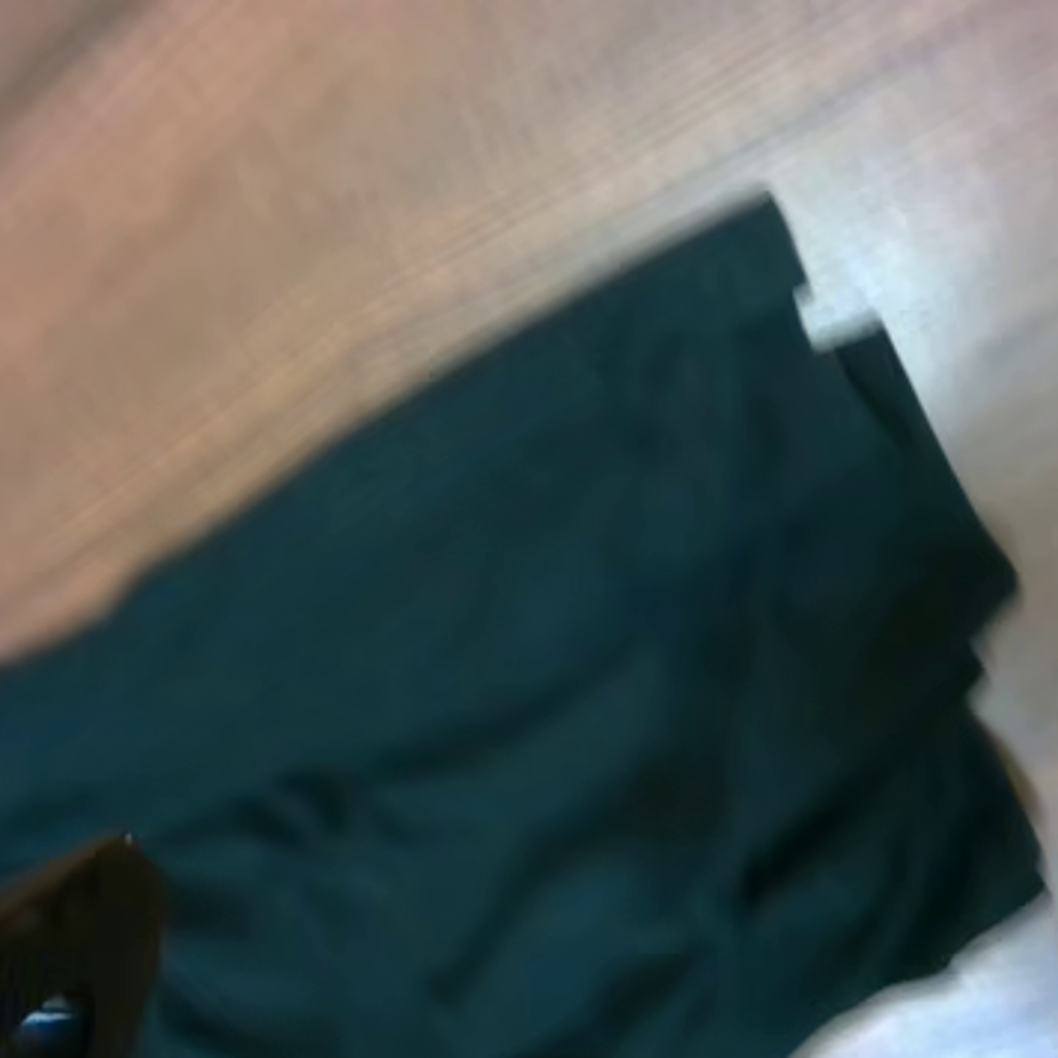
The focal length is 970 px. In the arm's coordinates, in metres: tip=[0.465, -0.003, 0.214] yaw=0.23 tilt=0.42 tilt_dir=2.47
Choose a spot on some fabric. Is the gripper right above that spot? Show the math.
Fabric: pixel (517, 728)
Going straight down, the gripper lands at: (797, 574)
Gap right in the picture ≈ -0.094 m
Gap up in the picture ≈ -0.059 m
Picture right, in the arm's axes = (cos(yaw), sin(yaw)) = (cos(0.23), sin(0.23)) = (0.974, 0.228)
Picture up, in the arm's axes = (-sin(yaw), cos(yaw)) = (-0.228, 0.974)
Move = gap right × picture right + gap up × picture up = -0.094 × (0.974, 0.228) + (-0.059) × (-0.228, 0.974) = (-0.078, -0.079) m
Target = tip + move = (0.465, -0.003) + (-0.078, -0.079) = (0.387, -0.082) m
Distance to move = √((-0.078)² + (-0.079)²) = 0.111 m
Lined up (within 0.02 m)? 0.111 ≥ 0.02, so no
